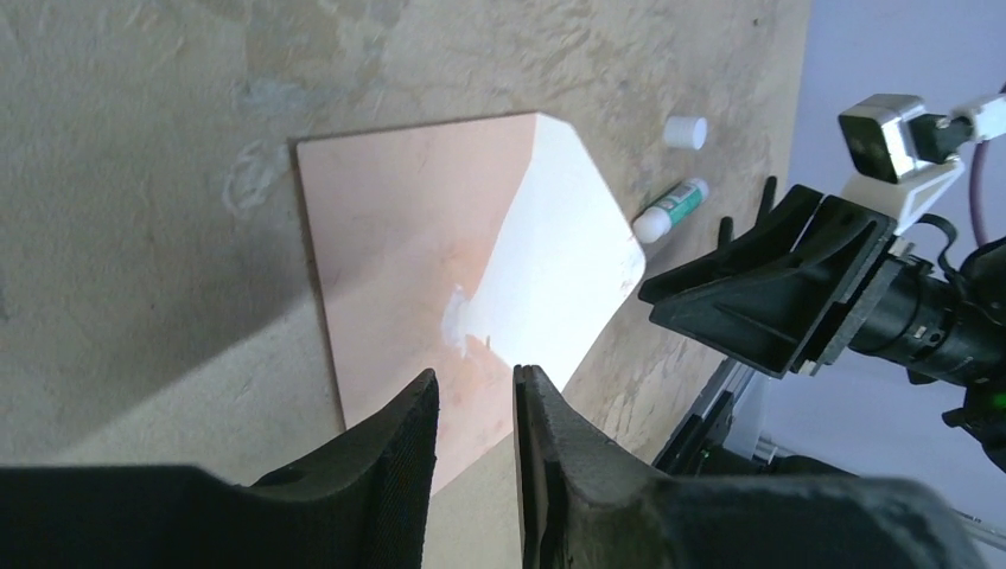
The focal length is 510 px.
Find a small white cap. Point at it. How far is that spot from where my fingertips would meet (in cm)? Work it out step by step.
Where the fingertips would meet: pixel (483, 372), depth ≈ 14.8 cm
Small white cap: pixel (686, 127), depth ≈ 31.5 cm
Forward = object depth - fingertip depth = 31.5 - 14.8 = 16.7 cm
Right of the fingertips ≈ 11.7 cm
Down from the fingertips ≈ -12.5 cm
Distance = √(forward² + right² + down²) = √(16.7² + 11.7² + (-12.5)²) = 23.9 cm
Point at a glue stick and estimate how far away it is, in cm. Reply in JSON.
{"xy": [679, 202], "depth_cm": 33.3}
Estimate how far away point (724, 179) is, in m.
0.432
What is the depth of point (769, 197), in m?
0.532
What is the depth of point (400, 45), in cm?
16.5
